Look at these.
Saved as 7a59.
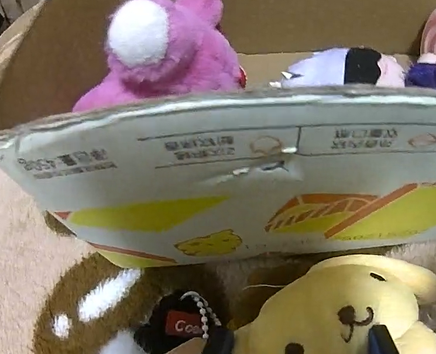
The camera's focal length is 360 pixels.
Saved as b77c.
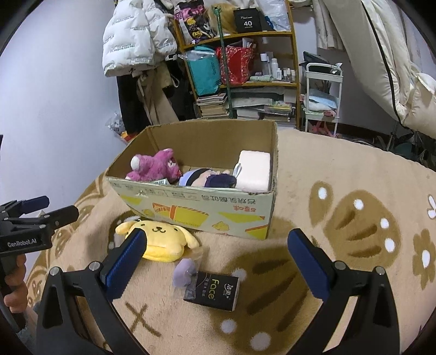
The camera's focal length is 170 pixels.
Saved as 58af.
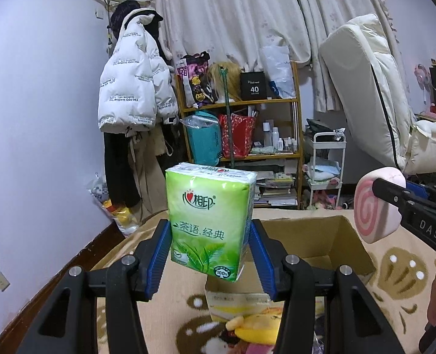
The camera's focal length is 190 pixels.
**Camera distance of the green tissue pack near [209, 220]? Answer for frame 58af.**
10.3 centimeters

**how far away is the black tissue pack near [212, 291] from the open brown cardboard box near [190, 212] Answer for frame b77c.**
10.6 centimeters

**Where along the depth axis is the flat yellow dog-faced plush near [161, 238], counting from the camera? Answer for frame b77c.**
20.3 centimeters

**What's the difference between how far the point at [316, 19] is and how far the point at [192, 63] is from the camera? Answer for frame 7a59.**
8.2 centimeters

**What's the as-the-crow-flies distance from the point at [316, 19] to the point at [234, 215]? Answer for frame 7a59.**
15.2 centimeters

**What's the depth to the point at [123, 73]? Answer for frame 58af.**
69.6 centimeters

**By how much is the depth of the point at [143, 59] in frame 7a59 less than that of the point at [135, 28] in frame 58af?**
62.9 centimeters

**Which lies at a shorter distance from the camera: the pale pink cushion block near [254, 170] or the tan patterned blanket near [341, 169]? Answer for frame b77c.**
The pale pink cushion block

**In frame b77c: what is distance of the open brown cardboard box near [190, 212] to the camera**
21.6 centimeters

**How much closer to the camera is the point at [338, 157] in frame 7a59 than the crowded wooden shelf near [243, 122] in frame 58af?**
93.3 centimeters

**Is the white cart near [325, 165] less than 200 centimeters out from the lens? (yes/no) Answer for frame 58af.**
Yes

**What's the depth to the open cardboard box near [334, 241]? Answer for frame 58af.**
31.3 centimeters

